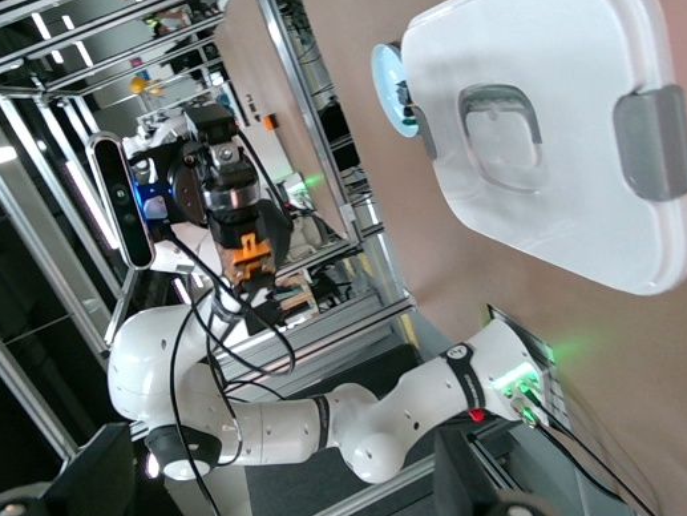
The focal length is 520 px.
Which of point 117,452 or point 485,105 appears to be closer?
point 117,452

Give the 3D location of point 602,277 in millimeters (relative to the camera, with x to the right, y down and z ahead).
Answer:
(198, 15, 401)

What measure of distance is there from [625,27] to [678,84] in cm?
4.4

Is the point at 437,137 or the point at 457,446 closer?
the point at 457,446

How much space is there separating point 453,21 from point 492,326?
0.707 meters

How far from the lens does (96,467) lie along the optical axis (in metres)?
0.123

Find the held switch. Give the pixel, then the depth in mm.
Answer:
(242, 249), 482 mm

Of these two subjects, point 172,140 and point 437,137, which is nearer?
point 172,140

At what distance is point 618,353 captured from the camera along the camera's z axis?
2.318 ft

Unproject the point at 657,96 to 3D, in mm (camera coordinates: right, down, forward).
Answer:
(173, -89, 287)

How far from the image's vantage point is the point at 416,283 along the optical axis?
5.070ft

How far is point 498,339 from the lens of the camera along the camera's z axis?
994 millimetres

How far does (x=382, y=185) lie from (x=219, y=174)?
1012 millimetres

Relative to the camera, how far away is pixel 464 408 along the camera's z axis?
38.22 inches

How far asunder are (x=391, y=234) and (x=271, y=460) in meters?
0.819

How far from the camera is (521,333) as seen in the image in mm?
982

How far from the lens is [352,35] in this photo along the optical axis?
1.125 meters

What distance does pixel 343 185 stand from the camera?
242.5 centimetres
